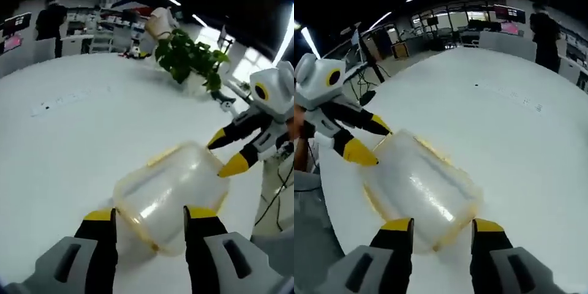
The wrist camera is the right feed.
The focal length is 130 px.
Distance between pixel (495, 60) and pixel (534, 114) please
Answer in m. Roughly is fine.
Somewhere around 0.45 m.

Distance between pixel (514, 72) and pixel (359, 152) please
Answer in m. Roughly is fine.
Somewhere around 0.61 m.

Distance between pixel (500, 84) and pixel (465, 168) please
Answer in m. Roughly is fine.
Somewhere around 0.33 m.

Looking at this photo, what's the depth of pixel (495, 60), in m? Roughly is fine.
Around 0.53 m.

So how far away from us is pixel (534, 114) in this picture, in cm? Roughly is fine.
It's 28 cm away.

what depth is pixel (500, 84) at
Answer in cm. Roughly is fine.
It's roughly 37 cm from the lens.

